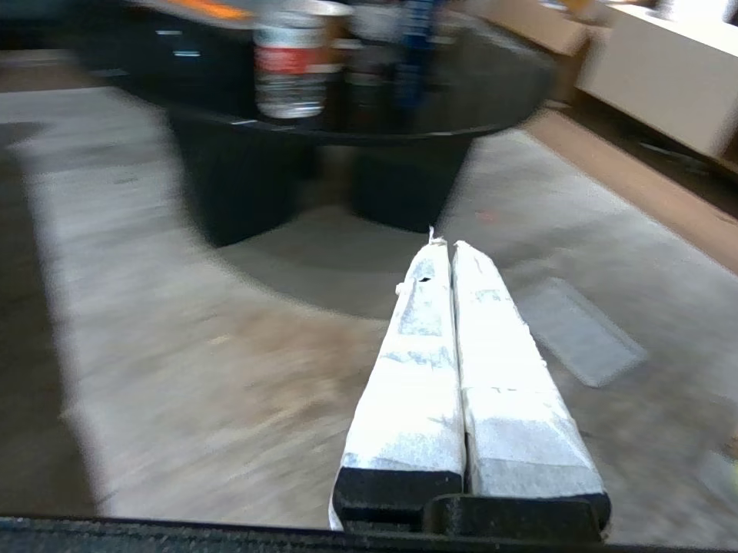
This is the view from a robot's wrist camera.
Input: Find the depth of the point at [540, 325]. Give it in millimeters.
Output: 1058 mm.
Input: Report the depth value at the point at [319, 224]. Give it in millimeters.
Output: 1242 mm.
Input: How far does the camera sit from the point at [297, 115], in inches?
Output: 27.2 in.
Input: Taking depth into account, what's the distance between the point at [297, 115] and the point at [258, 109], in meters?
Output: 0.060 m.
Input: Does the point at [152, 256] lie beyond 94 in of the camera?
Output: No.
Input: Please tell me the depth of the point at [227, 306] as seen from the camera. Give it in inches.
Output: 39.7 in.
